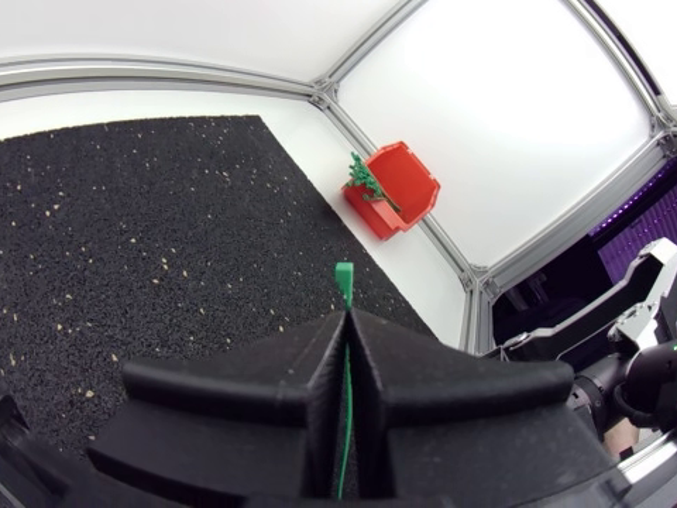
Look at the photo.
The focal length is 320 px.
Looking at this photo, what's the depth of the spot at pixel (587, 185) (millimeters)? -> 643 mm.
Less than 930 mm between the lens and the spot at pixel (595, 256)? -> No.
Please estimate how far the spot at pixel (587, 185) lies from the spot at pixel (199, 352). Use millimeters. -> 906 mm.
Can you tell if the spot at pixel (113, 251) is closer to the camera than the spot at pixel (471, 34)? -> Yes.
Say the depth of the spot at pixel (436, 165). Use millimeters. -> 802 mm.
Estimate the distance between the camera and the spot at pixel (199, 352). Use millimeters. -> 240 mm.
